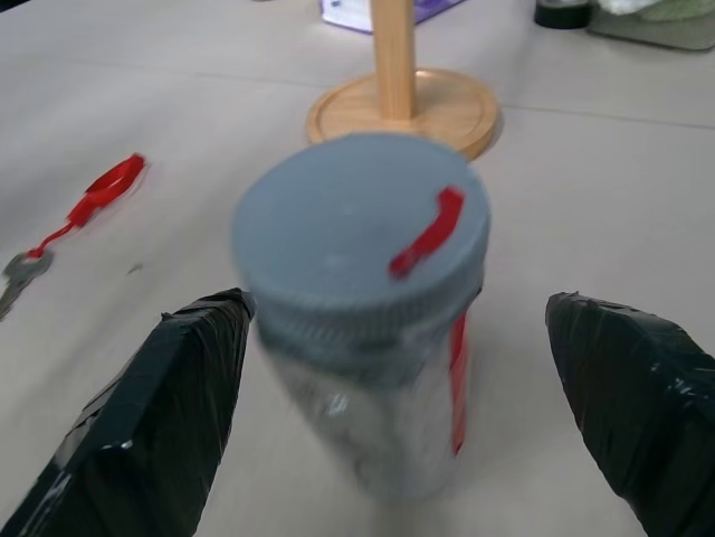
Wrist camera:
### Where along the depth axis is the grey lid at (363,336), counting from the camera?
Estimated at 0.078 metres.

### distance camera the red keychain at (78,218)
The camera is 0.257 metres from the red keychain at (78,218).

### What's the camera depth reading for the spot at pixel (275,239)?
The spot at pixel (275,239) sits about 0.083 metres away.

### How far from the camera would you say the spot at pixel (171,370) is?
Around 0.063 metres.

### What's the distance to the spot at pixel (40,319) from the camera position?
The spot at pixel (40,319) sits about 0.213 metres away.

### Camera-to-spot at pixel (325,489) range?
Roughly 0.139 metres.

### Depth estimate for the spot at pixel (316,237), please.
Looks like 0.081 metres.

